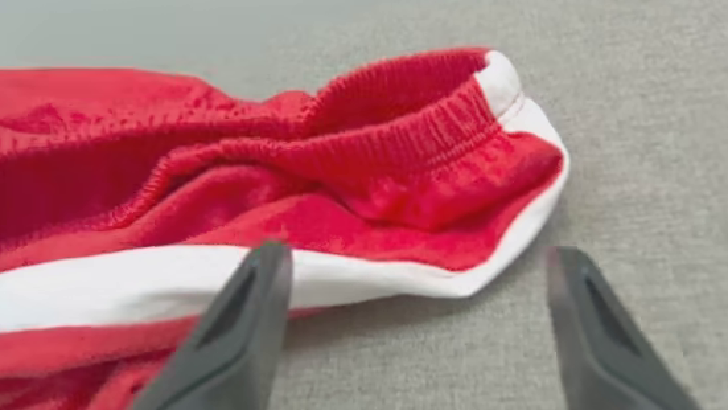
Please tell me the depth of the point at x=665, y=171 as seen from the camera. ~184mm
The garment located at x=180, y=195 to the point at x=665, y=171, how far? ~143mm
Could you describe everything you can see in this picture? A rumpled red garment with a white stripe and a gathered, elastic-looking edge lies on a grey, fabric-like surface. Two dark gripper fingers reach in from the bottom of the view, with the left one in front of part of the cloth.
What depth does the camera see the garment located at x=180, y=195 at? ~197mm
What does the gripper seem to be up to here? It seems to be getting ready to handle or fold a piece of clothing.
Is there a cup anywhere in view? No, there is no cup in view.
